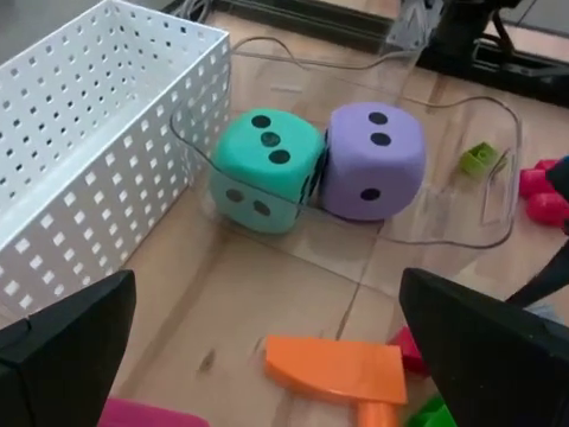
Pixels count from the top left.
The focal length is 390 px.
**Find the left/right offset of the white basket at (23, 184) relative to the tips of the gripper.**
21.9 centimeters to the left.

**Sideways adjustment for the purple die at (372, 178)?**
Probably 10.5 centimeters to the right.

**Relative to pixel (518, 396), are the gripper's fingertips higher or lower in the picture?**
In the picture, the gripper's fingertips appear higher than pixel (518, 396).

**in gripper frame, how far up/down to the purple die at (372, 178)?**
The gripper should go 2.4 centimeters down.

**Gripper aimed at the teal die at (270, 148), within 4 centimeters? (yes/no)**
yes

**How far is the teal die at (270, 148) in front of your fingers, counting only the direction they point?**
Approx. 21.7 centimeters.

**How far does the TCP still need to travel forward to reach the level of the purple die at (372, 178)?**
Estimated 22.1 centimeters.

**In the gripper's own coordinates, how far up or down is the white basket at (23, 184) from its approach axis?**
Move 4.1 centimeters down.

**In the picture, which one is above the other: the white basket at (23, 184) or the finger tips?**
The white basket at (23, 184) appears above the finger tips in the picture.

